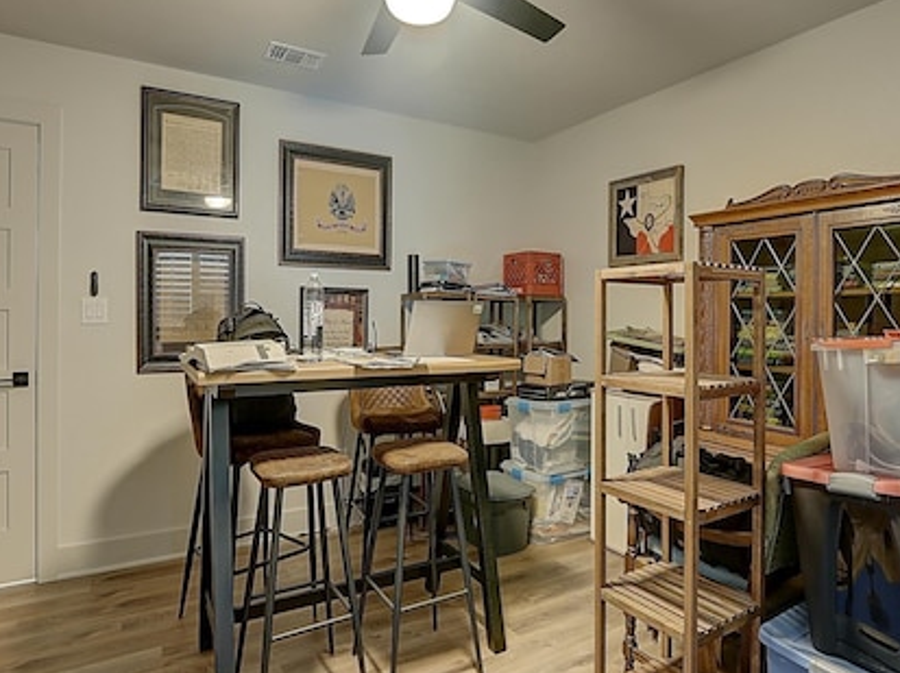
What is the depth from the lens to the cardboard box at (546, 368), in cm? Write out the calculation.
Edge pixels: (521, 368), (572, 368)
Actual size parallel to the image plane ~ 31.6 cm
Size in the image = 572 - 521 = 51 px
Focal length ~ 600 px
Distance = focal length * actual size / size in the image = 600 * 31.6 / 51 = 371.8 cm
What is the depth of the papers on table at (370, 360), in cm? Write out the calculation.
Edge pixels: (322, 354), (416, 365)
Actual size parallel to the image plane ~ 31.5 cm
Size in the image = sqrt((416 - 322)**2 + (365 - 354)**2) = 95 px
Distance = focal length * actual size / size in the image = 600 * 31.5 / 95 = 198.9 cm
